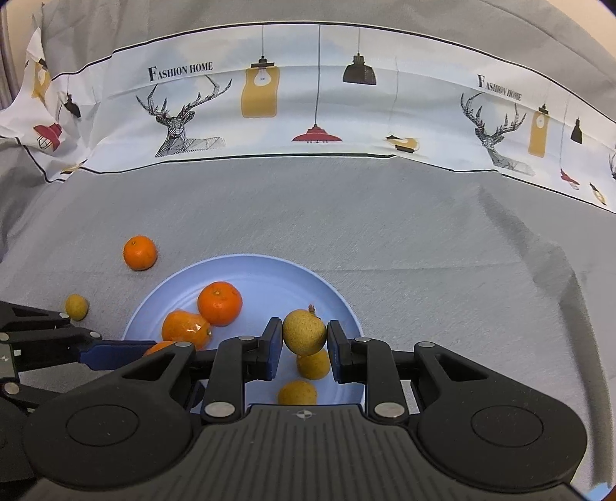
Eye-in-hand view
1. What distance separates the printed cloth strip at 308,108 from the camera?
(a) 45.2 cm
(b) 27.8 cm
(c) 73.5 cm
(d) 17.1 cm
(a) 45.2 cm
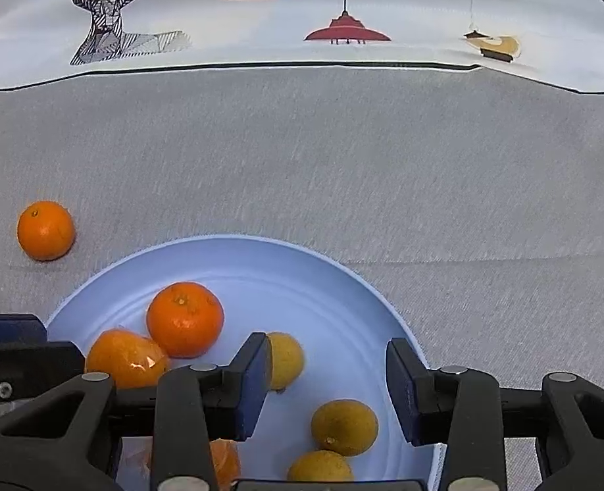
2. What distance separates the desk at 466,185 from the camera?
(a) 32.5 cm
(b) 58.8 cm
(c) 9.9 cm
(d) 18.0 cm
(a) 32.5 cm
